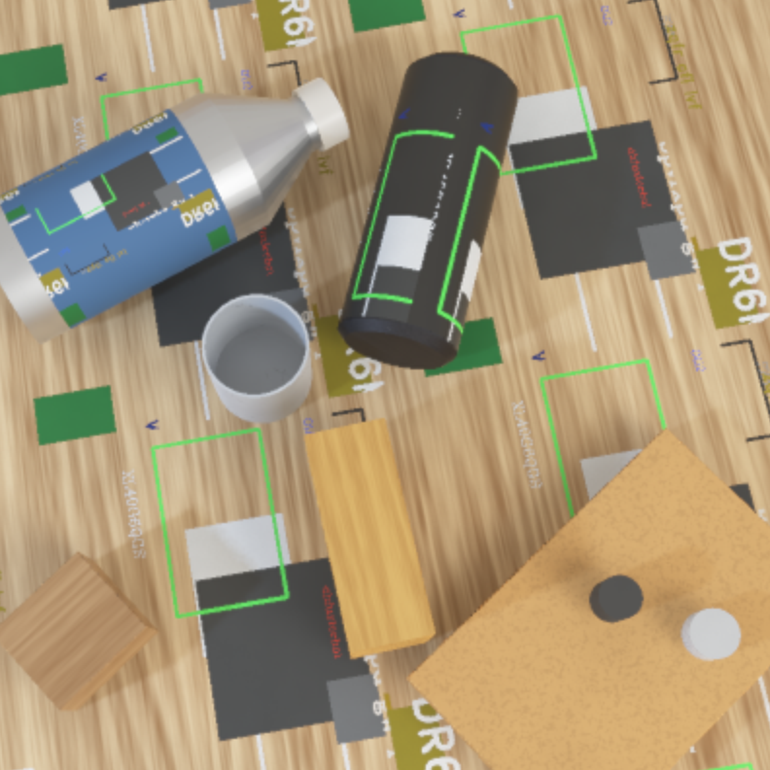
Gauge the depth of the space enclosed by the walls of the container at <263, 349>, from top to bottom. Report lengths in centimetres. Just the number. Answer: 4.0
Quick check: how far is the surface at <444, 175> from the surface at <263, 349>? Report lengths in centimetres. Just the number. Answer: 11.1
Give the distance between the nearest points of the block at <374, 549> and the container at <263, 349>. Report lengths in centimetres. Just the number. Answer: 2.4
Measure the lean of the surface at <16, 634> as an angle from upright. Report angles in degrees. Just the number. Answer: 90
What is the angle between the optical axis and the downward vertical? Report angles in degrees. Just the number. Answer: 16
